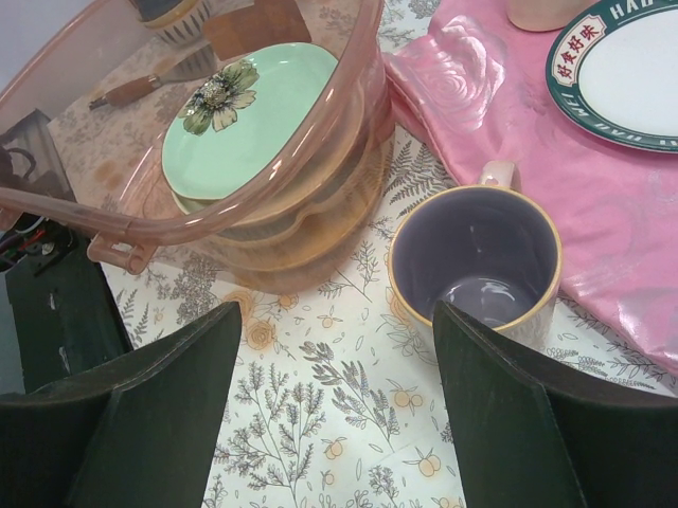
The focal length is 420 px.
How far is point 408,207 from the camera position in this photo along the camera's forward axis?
0.379m

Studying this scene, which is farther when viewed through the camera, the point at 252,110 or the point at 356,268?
the point at 252,110

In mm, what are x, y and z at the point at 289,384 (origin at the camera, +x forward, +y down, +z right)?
(338, 103, -40)

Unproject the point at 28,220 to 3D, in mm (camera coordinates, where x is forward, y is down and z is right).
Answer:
(557, -52, -421)

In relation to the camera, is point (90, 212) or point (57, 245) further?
point (57, 245)

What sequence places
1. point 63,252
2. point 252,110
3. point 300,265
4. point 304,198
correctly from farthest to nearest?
1. point 63,252
2. point 252,110
3. point 300,265
4. point 304,198

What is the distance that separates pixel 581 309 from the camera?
287 millimetres

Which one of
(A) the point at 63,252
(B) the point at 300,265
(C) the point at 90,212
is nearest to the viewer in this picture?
(C) the point at 90,212

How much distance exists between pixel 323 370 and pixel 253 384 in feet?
0.209

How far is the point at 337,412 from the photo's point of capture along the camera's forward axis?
314 mm

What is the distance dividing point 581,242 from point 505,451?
0.841 feet

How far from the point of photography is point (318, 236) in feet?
1.187

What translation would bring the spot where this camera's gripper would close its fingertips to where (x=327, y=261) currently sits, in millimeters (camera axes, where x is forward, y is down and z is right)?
(219, -16, -9)

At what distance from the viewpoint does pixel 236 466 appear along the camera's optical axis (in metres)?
0.322

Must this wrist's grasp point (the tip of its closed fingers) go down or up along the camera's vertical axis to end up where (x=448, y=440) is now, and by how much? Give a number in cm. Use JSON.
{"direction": "down", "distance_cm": 10.4}

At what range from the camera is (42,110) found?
483mm

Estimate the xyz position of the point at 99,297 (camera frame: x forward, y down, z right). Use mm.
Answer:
(470, 45, -274)

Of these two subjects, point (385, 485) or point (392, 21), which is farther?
point (392, 21)

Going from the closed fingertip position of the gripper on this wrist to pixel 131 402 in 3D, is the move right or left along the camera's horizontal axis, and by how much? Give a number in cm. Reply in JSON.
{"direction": "left", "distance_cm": 3.5}

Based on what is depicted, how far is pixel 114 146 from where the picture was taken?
24.27 inches

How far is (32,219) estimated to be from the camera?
21.99 inches

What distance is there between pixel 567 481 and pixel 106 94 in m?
0.758

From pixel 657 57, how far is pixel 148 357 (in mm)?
447

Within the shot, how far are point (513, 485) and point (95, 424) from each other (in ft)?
0.250

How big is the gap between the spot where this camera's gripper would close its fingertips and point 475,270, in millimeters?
175

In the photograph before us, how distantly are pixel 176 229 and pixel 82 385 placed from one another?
16.9 centimetres

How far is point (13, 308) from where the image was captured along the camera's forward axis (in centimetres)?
51.8
